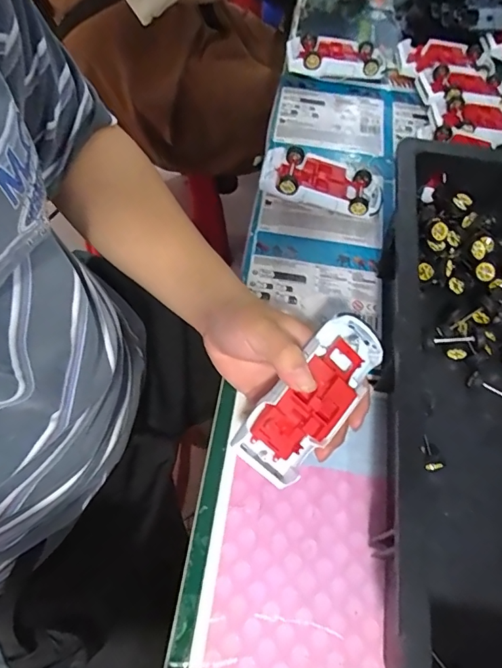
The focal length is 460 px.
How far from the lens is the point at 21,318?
325 mm

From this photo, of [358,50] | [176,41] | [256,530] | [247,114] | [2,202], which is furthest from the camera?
[247,114]

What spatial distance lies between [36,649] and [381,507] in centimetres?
33.2

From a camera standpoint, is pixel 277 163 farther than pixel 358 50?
No

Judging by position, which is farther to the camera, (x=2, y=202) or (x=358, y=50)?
(x=358, y=50)

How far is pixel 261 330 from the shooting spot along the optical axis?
32.9 cm

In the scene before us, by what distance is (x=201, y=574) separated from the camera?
0.33 m

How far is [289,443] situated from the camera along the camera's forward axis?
332 mm

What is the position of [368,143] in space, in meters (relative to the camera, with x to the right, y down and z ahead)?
(0.142, -0.230, 0.555)

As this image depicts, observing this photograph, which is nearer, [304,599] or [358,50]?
[304,599]

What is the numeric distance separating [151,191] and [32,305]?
0.15 m

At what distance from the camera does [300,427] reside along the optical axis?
0.33m

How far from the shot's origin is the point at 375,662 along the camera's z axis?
31.1 centimetres

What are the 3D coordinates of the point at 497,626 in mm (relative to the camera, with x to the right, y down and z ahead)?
(173, 205, 321)

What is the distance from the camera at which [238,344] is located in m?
0.34

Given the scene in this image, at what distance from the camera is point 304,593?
0.33m

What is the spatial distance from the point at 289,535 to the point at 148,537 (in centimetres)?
18.3

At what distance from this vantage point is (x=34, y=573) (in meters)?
0.41

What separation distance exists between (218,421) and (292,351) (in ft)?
0.37

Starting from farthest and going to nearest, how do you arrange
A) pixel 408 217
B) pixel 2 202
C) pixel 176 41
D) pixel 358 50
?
pixel 176 41 → pixel 358 50 → pixel 408 217 → pixel 2 202

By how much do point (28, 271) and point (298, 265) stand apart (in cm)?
24.8

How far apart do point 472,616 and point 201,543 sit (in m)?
0.20

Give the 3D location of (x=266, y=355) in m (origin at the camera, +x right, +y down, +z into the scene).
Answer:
(0.011, 0.015, 0.320)
